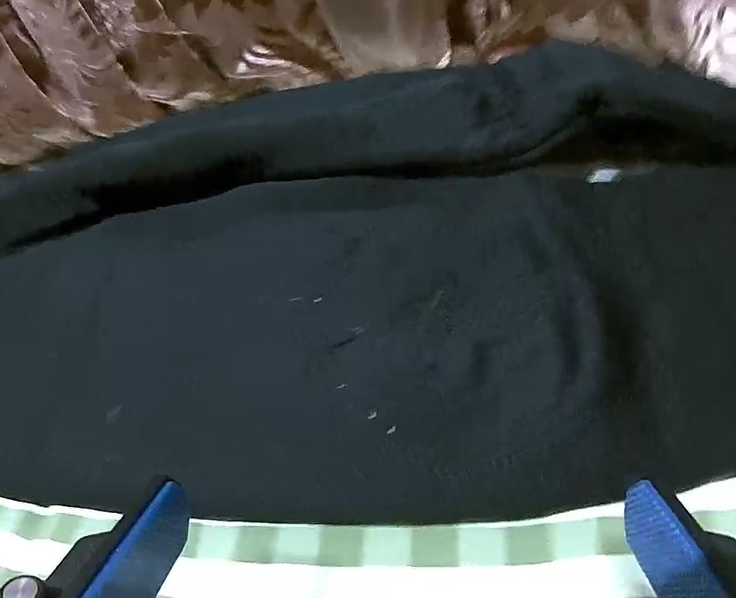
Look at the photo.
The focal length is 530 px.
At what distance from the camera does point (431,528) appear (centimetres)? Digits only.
15.3
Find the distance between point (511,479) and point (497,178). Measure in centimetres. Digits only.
15.7
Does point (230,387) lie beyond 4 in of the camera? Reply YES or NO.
YES
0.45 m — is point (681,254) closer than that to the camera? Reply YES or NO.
YES
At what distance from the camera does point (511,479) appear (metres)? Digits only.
0.157
